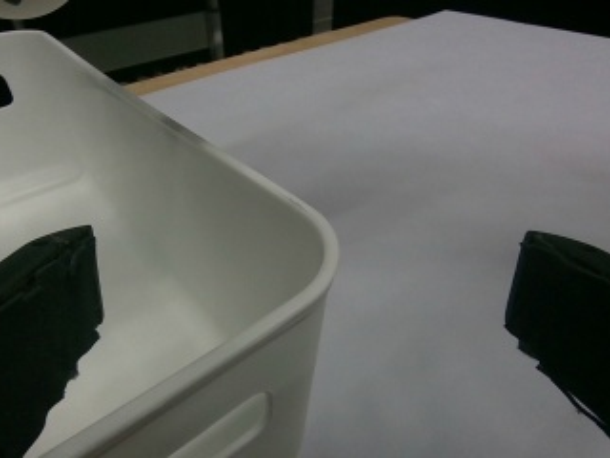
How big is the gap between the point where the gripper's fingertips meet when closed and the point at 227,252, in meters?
0.040

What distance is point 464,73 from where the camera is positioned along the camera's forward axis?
18.05 inches

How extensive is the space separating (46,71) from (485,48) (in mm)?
495

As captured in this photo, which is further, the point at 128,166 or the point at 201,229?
the point at 128,166

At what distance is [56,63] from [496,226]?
271 millimetres

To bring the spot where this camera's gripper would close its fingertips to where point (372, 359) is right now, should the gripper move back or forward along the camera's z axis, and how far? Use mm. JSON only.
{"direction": "forward", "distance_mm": 68}

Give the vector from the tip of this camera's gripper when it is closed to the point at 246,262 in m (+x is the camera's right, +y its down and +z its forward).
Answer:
(-0.018, 0.004, 0.021)

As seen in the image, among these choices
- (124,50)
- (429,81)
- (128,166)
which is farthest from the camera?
(124,50)

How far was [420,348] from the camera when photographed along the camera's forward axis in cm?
18.7

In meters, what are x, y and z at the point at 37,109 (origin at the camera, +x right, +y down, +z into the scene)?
(-0.181, -0.081, 0.260)

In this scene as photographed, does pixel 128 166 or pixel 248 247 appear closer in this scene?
pixel 248 247

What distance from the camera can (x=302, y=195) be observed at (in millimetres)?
275

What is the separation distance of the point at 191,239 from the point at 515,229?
0.188m

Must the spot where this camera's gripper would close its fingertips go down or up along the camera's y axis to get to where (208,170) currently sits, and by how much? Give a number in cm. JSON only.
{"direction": "up", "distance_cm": 2.5}

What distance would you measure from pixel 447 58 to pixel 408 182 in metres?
0.287

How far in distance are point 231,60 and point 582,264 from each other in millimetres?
542

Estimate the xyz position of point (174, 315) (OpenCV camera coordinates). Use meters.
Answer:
(-0.064, 0.042, 0.196)

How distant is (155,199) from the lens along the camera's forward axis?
0.180 m

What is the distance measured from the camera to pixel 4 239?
232 mm

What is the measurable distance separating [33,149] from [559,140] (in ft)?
1.287

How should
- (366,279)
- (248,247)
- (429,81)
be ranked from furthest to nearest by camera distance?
(429,81) > (366,279) > (248,247)

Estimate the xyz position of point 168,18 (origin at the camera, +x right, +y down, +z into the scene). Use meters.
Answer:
(-0.600, -0.928, 1.754)

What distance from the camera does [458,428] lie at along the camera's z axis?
161 millimetres

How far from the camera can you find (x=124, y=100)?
0.159 metres

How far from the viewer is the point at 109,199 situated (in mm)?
249

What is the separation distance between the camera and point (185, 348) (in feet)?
0.603
